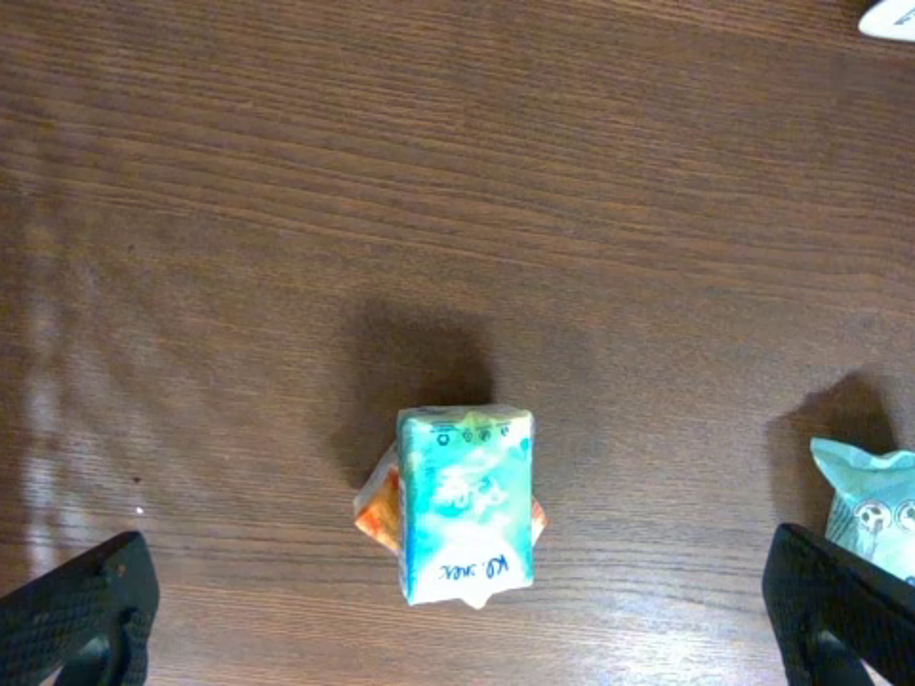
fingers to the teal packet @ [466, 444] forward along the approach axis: 13 centimeters
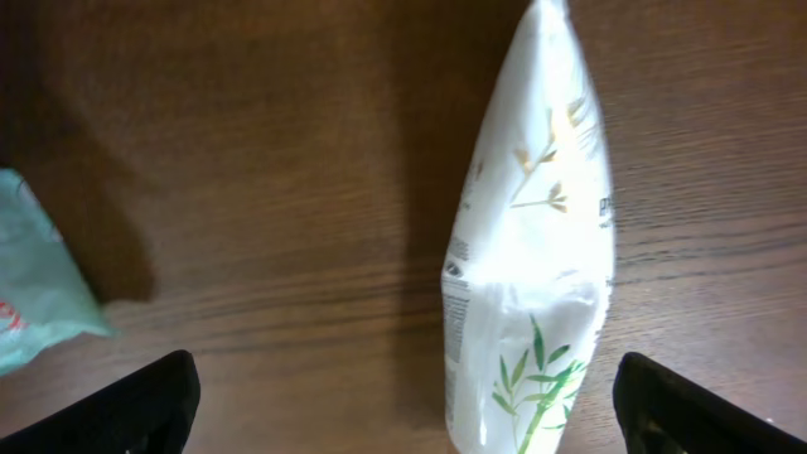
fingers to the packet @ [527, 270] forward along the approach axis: 5 centimeters
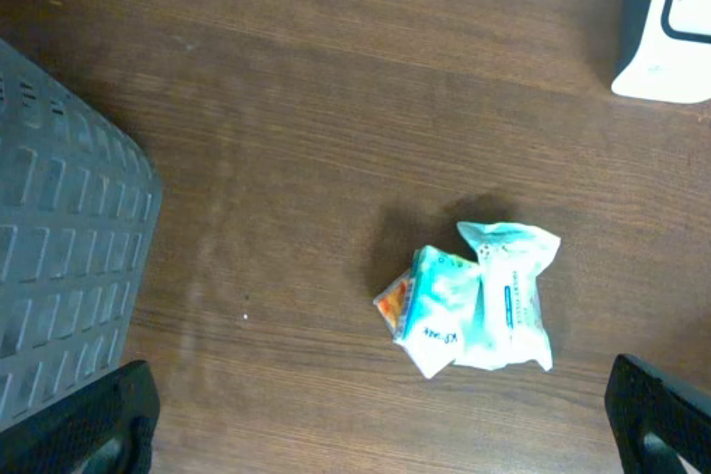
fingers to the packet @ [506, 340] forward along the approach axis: 20 centimeters
